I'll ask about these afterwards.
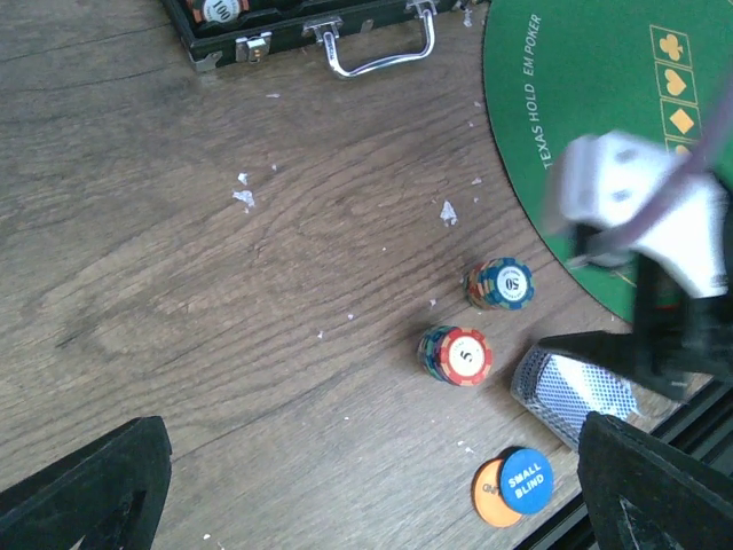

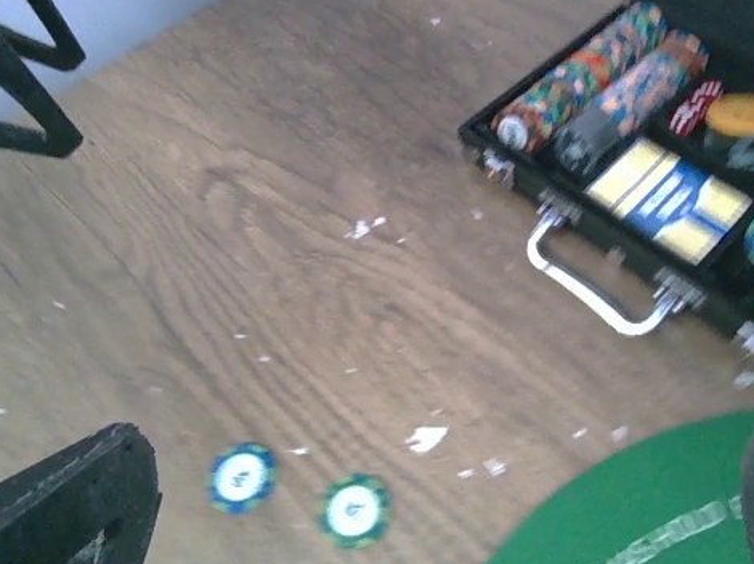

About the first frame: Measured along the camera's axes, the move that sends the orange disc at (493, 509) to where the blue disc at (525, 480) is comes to 2.7 centimetres to the right, 1.8 centimetres up and 0.8 centimetres forward.
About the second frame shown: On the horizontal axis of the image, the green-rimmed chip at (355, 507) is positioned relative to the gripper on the left.
